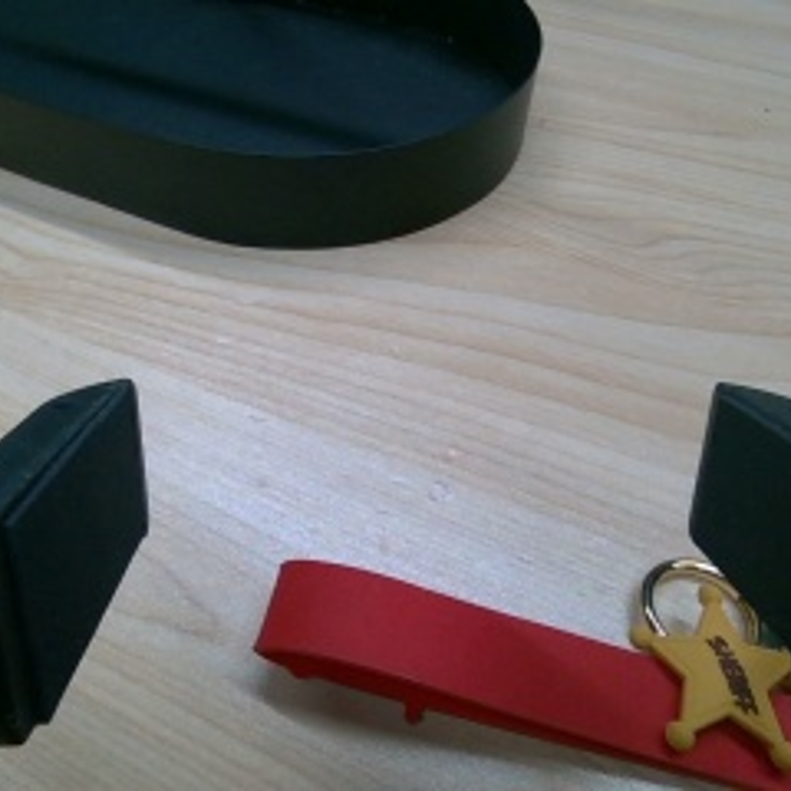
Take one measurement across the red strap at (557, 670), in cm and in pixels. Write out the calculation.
Real size ~ 1.8 cm
Edge pixels: (538, 737), (569, 633)
Apparent size = sqrt((569 - 538)**2 + (737 - 633)**2) = 109 px
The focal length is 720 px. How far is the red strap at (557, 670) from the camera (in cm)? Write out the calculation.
Depth = focal length * real size / apparent size = 720 * 1.8 / 109 = 11.9 cm
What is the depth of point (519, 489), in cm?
15.3
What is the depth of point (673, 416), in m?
0.166
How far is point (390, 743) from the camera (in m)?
0.120
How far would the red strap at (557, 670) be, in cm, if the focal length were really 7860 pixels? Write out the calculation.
Depth = focal length * real size / apparent size = 7860 * 1.8 / 109 = 129.8 cm
